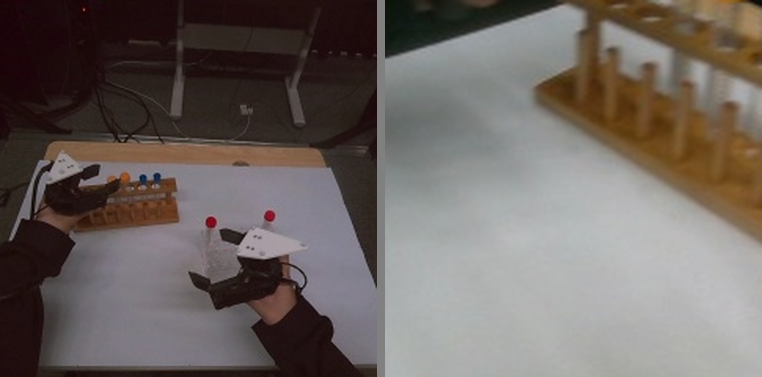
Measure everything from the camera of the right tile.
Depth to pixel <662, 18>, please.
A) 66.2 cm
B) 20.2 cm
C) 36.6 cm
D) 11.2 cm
C)
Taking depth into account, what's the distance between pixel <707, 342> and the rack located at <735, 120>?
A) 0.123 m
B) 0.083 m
A)
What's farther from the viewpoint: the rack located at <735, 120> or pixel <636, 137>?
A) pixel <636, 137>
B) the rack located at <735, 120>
A)
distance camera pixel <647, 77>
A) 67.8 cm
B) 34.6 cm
B)
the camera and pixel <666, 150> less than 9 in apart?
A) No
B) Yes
A)
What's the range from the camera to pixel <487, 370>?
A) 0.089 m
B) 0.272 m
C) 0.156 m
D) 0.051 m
B)
